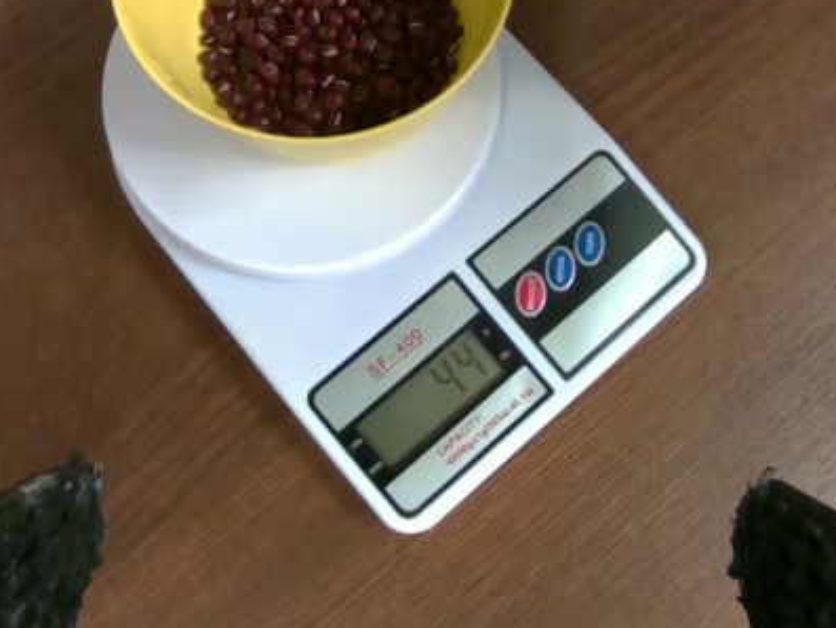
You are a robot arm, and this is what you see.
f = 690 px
How far off are the gripper fingertips from the display @ (445, 384)? No need to be exact. 144 mm
how far to the white scale @ (432, 279) from the fingertips
No need to be exact. 151 mm
